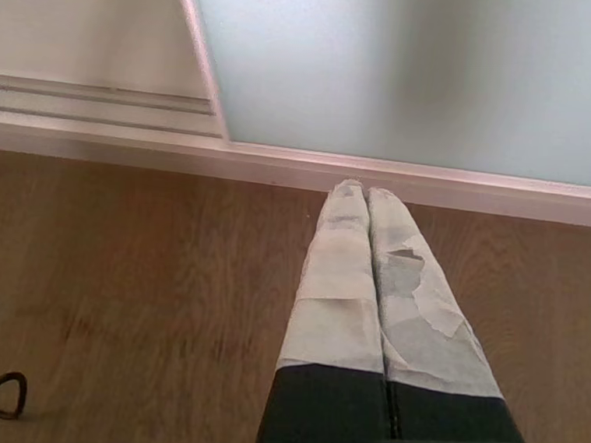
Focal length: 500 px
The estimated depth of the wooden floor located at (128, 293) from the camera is twenty-eight inches.
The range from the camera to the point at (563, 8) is eighteen inches.
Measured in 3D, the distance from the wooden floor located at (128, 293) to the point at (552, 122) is twenty-four inches.
